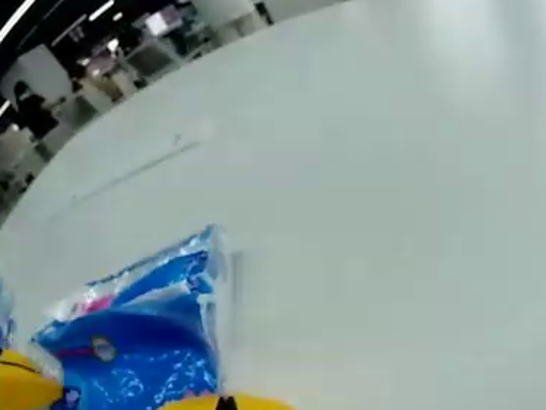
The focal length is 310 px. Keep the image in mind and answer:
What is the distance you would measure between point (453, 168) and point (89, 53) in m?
3.702

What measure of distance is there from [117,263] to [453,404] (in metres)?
0.245

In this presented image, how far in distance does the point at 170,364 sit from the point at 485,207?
176mm

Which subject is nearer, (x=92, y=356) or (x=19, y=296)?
(x=92, y=356)

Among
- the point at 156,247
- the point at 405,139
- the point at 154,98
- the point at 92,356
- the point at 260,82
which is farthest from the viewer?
the point at 154,98

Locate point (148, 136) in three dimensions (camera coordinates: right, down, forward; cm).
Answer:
(-18.7, -11.0, 44.0)

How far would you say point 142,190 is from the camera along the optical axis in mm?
303

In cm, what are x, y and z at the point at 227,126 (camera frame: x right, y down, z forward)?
(-4.8, -8.7, 32.8)

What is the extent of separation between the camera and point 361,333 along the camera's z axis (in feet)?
0.387

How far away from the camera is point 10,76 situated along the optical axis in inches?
135.55

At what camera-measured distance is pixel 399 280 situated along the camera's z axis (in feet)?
0.423

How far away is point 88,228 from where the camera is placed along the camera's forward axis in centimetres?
30.2

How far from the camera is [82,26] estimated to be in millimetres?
2529

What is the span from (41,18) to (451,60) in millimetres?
5789

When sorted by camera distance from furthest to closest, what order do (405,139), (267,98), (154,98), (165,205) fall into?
(154,98) > (267,98) > (165,205) > (405,139)

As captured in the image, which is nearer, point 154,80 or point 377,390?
point 377,390

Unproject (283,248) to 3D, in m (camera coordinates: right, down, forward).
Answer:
(0.006, 0.024, 0.169)

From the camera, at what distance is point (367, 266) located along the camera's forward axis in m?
0.141

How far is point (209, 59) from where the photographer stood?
719 mm

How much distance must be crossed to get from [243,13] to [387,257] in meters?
2.596

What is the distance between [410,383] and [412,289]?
0.041 metres

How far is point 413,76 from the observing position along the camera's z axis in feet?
0.852

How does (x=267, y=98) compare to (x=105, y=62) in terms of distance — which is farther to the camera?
(x=105, y=62)
